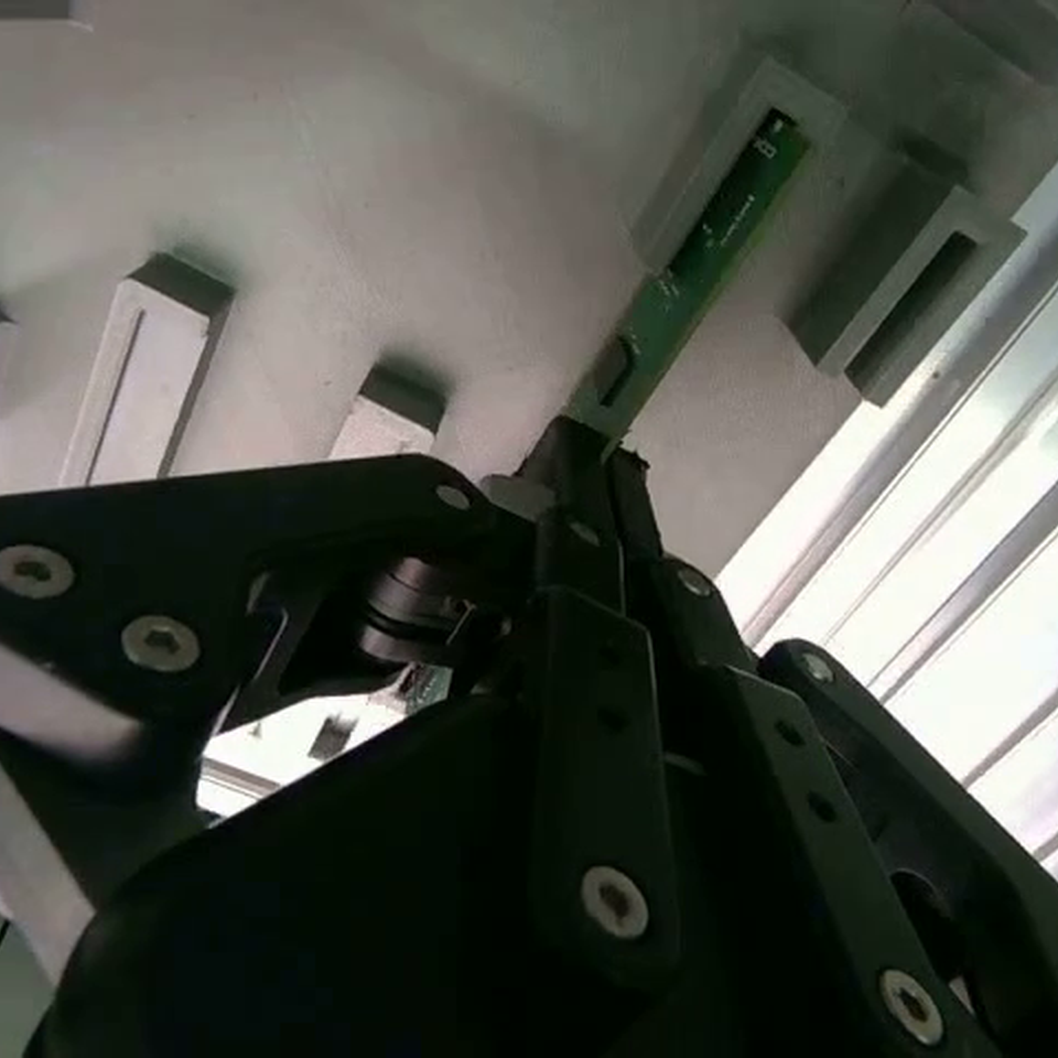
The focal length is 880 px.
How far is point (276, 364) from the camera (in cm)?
17.7
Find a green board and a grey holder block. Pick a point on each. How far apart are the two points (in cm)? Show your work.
Green board: at (675, 298), depth ≈ 15.4 cm
Grey holder block: at (907, 274), depth ≈ 14.2 cm
Gap across the image ≈ 3.6 cm
Depth gap = 15.4 − 14.2 = 1.2 cm
Total distance = √(gap across the image² + depth gap²) = √(3.6² + 1.2²) = 3.8 cm
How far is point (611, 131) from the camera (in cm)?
15.2
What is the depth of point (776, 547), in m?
0.20
